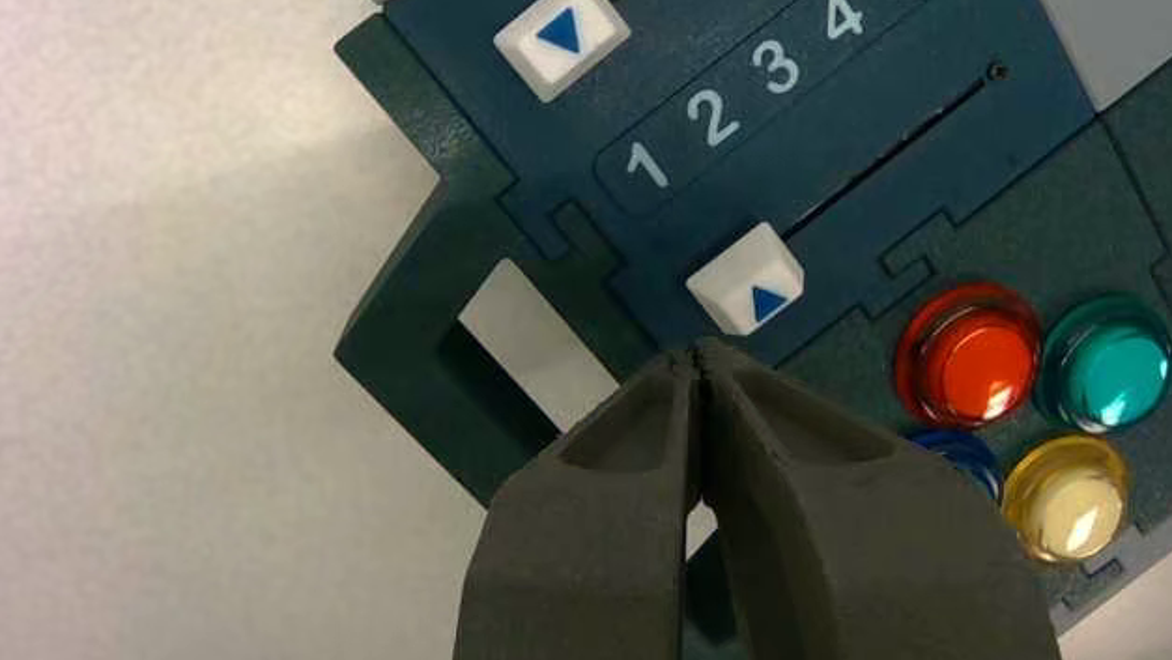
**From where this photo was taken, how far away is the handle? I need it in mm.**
Around 149 mm.

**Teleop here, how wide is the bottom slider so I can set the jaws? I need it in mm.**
Around 19 mm.

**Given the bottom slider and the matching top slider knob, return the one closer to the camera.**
The matching top slider knob.

